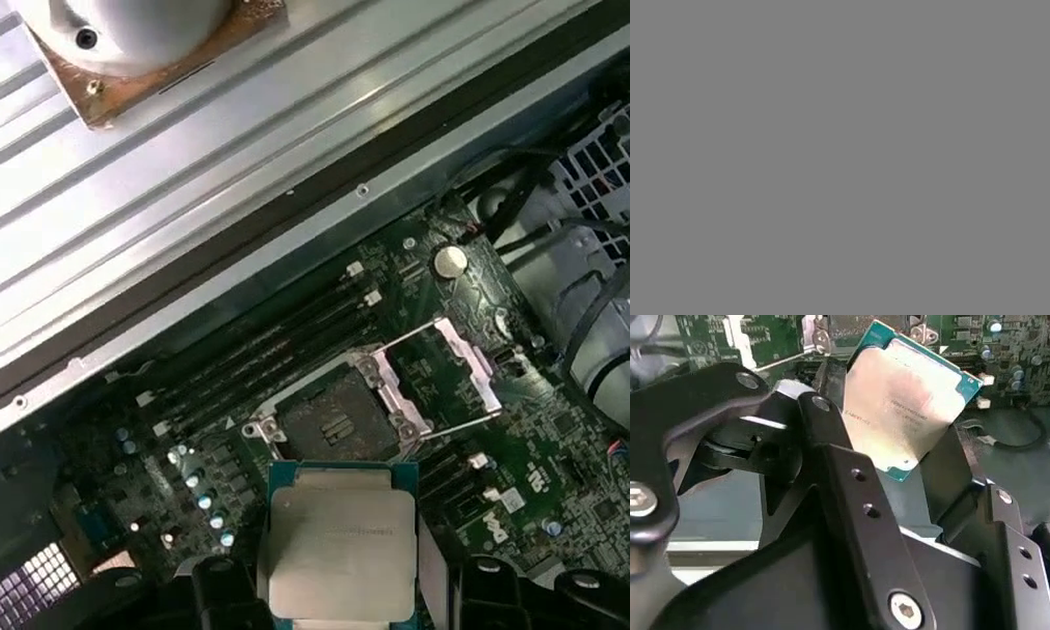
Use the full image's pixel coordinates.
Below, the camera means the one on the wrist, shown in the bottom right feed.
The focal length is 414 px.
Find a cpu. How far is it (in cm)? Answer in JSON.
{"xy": [898, 400], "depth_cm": 14.3}
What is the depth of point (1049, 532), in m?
0.111
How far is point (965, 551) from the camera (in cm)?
10.7
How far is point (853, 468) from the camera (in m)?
0.088
